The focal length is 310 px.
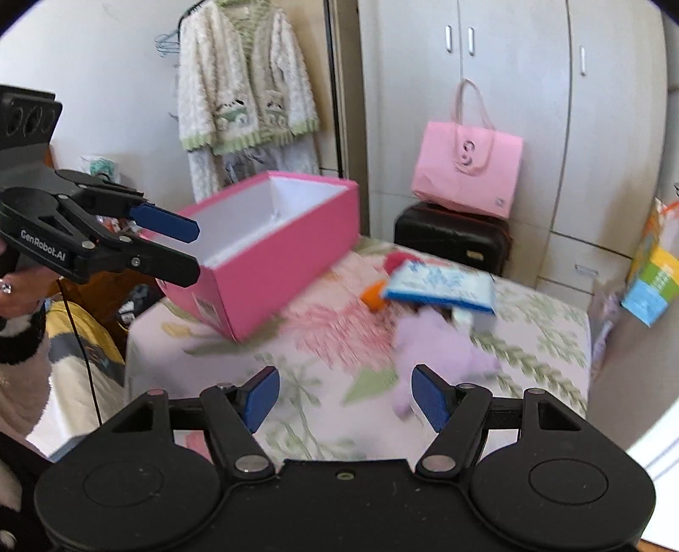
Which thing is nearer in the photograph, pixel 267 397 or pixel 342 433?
pixel 267 397

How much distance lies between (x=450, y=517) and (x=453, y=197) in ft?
3.106

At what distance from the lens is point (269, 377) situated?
118 mm

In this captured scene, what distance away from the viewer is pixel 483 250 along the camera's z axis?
83.8 cm

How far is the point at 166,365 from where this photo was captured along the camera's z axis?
340 mm

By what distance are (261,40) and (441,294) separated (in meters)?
1.183

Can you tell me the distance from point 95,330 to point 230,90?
977 millimetres

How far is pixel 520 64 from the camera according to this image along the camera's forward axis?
0.630 meters

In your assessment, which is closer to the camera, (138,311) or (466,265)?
(466,265)

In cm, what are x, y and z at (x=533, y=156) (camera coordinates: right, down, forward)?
(59.0, -45.1, 78.4)

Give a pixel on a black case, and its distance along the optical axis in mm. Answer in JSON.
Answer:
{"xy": [454, 237], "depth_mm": 871}

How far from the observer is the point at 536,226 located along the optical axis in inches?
35.62

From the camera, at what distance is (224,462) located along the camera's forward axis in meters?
0.056

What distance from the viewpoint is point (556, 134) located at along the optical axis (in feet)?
2.289

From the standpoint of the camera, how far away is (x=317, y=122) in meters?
1.127

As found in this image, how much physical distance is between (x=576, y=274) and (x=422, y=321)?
0.958 m

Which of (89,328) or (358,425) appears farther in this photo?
(89,328)

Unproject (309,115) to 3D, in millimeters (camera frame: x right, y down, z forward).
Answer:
(-138, -732, 1093)
